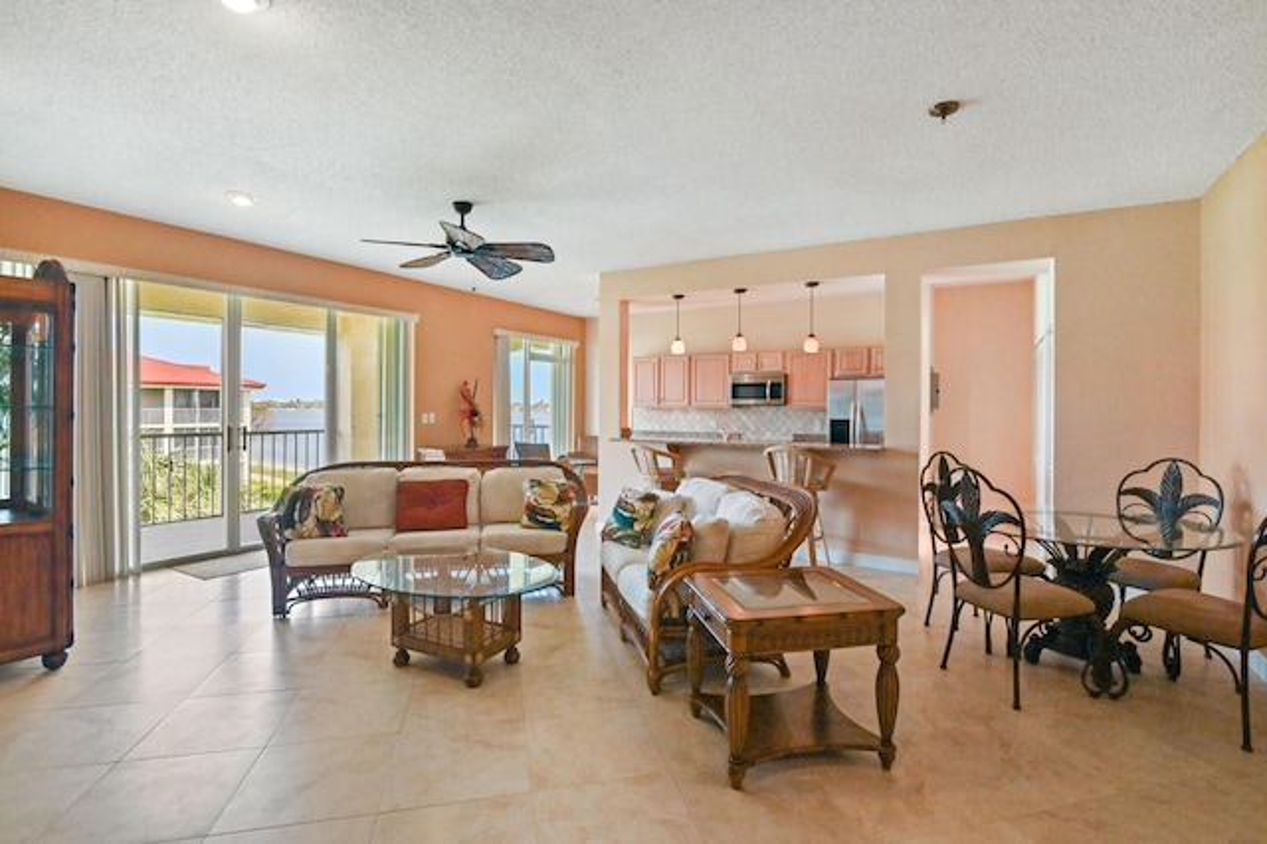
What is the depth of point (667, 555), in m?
2.857
